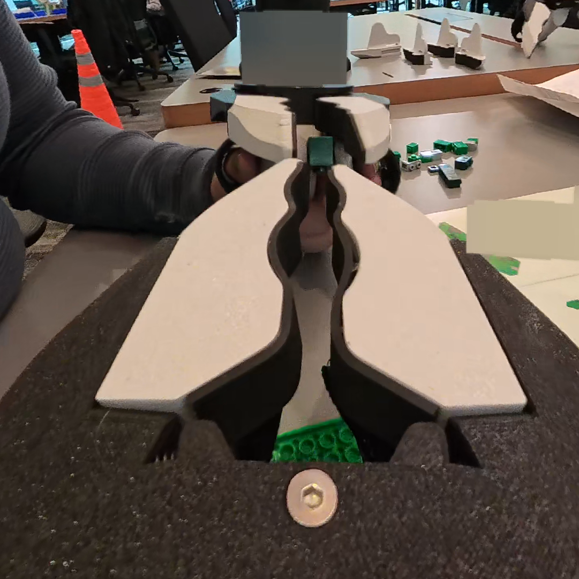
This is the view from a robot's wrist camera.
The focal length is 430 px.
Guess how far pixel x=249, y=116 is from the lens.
It's 6.6 in away.
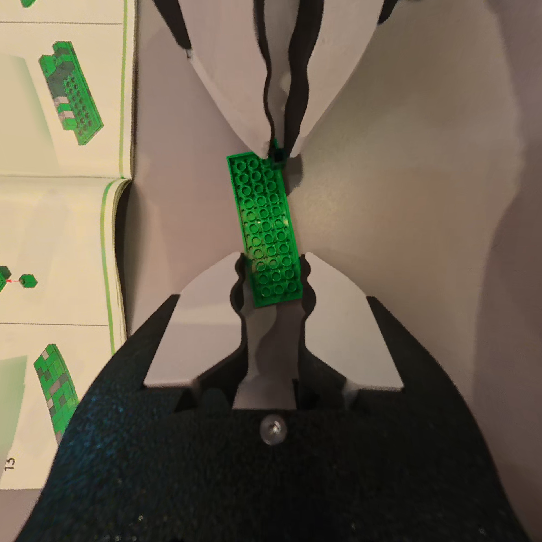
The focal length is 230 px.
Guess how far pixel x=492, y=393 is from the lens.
It's 5.8 in away.
